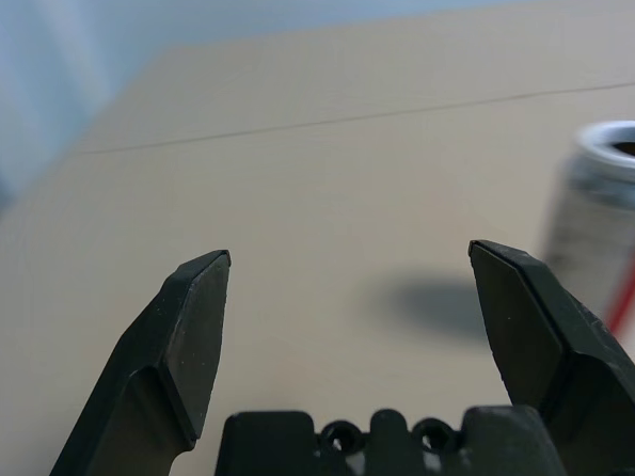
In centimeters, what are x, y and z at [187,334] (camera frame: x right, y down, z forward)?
(-2.8, 2.1, 9.0)

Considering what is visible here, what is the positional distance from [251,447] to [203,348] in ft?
0.14

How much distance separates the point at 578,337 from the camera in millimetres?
78

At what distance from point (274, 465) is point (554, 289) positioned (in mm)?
69

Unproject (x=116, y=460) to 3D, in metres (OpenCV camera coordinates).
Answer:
(-0.033, 0.036, 0.068)

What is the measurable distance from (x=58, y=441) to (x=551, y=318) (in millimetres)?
235

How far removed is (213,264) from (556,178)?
0.32 meters

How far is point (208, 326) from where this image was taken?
104 millimetres

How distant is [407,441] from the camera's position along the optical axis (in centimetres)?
6.0

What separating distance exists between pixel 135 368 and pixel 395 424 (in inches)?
1.82

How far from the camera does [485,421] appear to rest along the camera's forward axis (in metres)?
0.06

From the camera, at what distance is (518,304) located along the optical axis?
0.10 m

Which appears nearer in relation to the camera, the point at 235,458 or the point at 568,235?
the point at 235,458

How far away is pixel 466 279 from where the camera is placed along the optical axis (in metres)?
0.28

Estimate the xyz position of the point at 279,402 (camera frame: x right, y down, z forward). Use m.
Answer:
(-0.020, 0.086, 0.218)

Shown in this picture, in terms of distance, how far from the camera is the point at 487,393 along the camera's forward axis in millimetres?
211

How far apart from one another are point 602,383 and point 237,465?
0.206ft

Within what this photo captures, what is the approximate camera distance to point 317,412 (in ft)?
0.69

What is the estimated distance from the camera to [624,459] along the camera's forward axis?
2.60 inches
